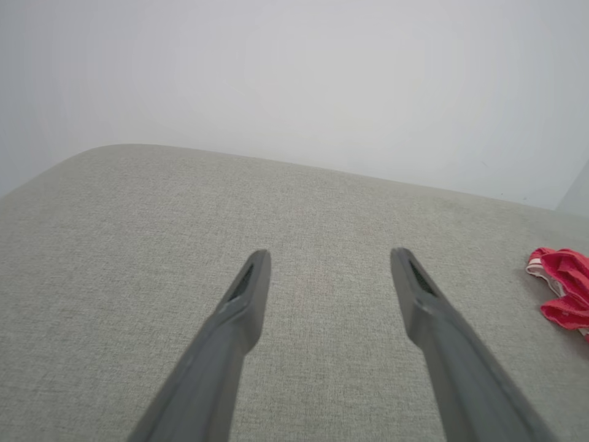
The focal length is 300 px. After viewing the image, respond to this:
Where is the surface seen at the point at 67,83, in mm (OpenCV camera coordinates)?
(-452, -275, 635)

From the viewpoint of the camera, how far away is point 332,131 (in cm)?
65.7

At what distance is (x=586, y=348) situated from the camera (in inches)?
9.40

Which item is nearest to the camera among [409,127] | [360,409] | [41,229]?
[360,409]

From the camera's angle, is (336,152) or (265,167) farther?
(336,152)

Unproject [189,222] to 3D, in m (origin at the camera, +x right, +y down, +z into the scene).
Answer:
(-0.110, 0.001, 0.336)

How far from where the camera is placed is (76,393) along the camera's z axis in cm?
19.4

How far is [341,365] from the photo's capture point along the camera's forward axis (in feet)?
0.714

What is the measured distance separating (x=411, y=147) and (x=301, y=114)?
0.859 feet

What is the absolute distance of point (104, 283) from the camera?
26.0 centimetres

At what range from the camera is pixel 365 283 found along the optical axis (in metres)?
0.278

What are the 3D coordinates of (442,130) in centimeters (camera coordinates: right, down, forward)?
(33.3, -20.6, 64.1)

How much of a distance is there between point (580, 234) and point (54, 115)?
40.23 inches

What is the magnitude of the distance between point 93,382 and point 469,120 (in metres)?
0.741

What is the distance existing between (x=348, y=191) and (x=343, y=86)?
11.48 inches

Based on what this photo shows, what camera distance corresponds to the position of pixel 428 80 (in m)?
0.585

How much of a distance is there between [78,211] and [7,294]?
0.382 feet

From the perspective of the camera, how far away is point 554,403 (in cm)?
20.5

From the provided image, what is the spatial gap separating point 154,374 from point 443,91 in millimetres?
673

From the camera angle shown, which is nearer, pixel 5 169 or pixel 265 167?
pixel 265 167

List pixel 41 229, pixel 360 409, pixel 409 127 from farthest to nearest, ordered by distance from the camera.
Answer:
pixel 409 127
pixel 41 229
pixel 360 409

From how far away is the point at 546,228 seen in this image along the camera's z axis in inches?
16.53

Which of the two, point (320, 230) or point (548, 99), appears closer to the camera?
point (320, 230)
